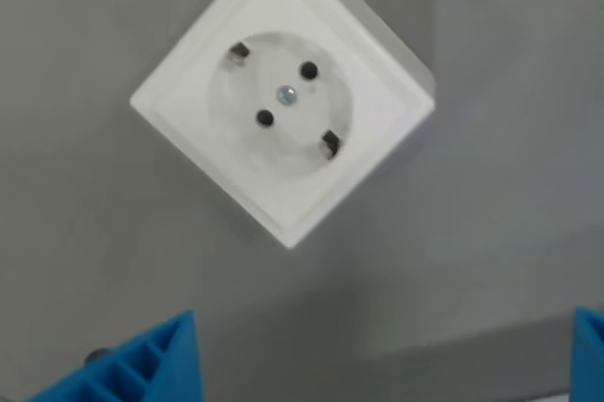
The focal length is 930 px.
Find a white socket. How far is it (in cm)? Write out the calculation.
Location: (289, 45)
Edge pixels: (205, 12), (373, 166)
Span in the image = √((373 - 205)² + (166 - 12)²) = 228 px
True span ≈ 6.1 cm
Depth = focal length × true span / span in the image = 930 × 6.1 / 228 = 24.9 cm
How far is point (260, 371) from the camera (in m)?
0.35
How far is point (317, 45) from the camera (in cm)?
25.2
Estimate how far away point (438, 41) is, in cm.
29.8
